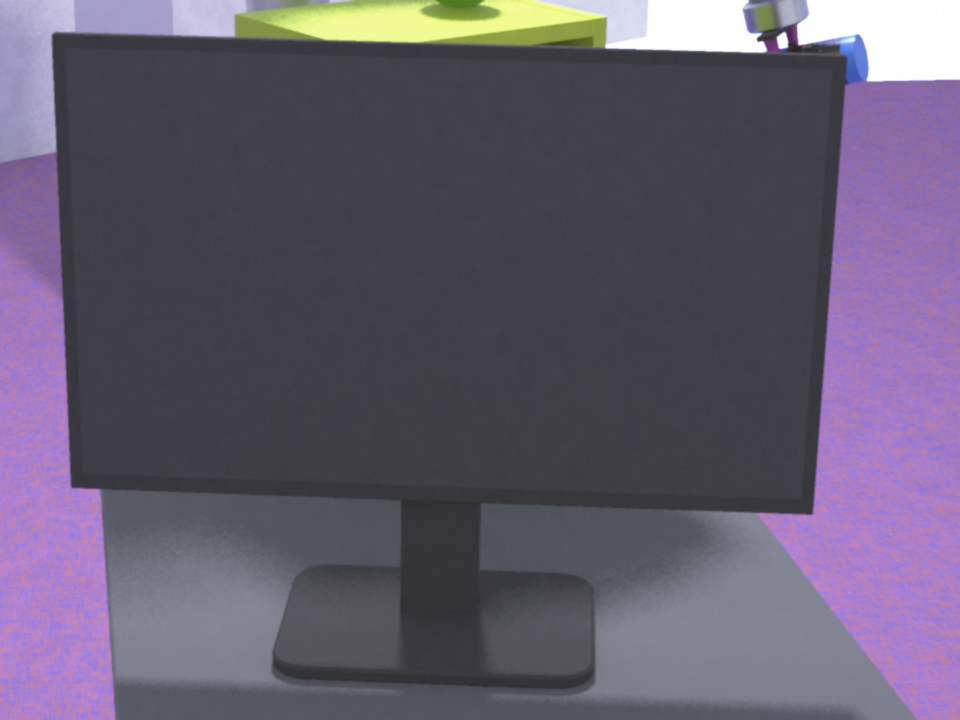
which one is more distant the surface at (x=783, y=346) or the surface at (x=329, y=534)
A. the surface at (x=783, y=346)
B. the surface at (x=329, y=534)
B.
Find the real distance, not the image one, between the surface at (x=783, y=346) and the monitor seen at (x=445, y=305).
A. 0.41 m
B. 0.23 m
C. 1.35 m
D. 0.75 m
B.
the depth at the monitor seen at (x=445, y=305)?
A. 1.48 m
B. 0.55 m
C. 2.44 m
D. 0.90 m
A.
